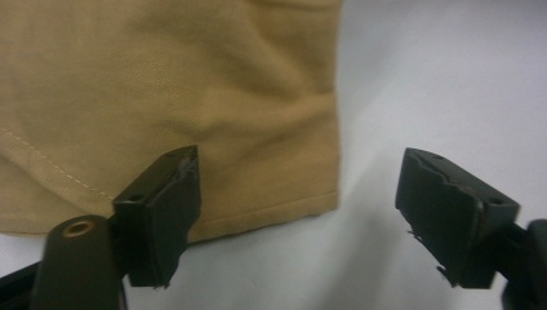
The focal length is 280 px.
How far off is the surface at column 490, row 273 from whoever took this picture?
2.7 in.
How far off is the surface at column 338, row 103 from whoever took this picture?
5.7 in.
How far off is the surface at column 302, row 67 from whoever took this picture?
3.9 in.
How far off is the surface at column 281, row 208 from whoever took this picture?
3.9 in.
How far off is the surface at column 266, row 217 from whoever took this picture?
3.9 in.
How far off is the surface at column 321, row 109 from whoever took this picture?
4.1 in.
